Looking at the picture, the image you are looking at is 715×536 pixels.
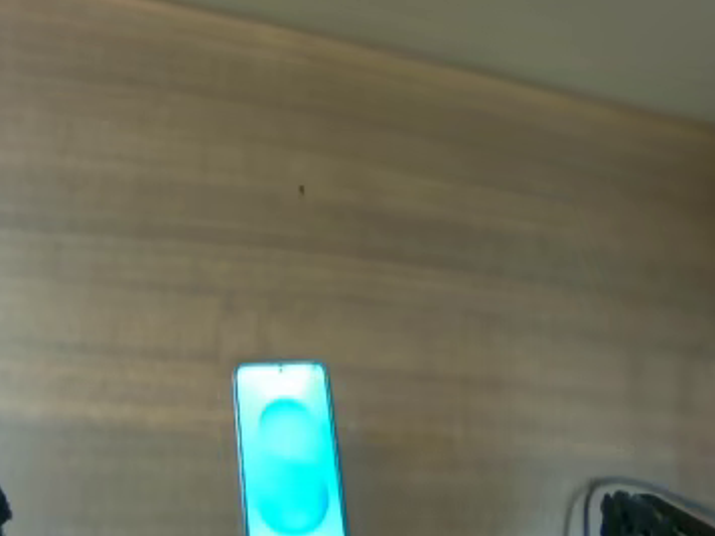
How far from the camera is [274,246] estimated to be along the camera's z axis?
0.522 meters

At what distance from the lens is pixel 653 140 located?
73.2 cm

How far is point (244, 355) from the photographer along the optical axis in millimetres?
475

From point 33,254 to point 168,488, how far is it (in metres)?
0.191

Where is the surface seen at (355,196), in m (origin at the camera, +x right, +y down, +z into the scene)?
(-0.003, -0.061, 0.568)

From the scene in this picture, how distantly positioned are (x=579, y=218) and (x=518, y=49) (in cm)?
17.8

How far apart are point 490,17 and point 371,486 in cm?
43.5

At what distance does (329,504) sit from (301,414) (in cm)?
6.6

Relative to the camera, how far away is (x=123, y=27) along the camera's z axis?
0.559m

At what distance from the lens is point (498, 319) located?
566 millimetres

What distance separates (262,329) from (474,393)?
0.585ft

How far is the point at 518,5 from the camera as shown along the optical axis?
2.009ft

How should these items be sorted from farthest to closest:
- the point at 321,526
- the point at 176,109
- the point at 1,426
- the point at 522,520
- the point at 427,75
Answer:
1. the point at 427,75
2. the point at 176,109
3. the point at 522,520
4. the point at 321,526
5. the point at 1,426

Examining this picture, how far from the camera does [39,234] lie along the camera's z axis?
0.460m

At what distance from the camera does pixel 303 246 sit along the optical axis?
1.740 feet

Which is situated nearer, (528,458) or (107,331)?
(107,331)

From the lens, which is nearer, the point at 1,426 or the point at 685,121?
the point at 1,426

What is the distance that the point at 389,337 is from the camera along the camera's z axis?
52.3 cm

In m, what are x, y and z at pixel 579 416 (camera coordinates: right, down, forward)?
(0.184, 0.124, 0.554)

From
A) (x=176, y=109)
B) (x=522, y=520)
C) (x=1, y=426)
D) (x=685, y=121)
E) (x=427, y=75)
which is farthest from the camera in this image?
(x=685, y=121)

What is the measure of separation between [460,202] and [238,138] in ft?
0.678

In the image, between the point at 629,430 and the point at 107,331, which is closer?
the point at 107,331

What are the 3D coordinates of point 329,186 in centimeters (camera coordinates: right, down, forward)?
(-2.6, -6.9, 56.3)
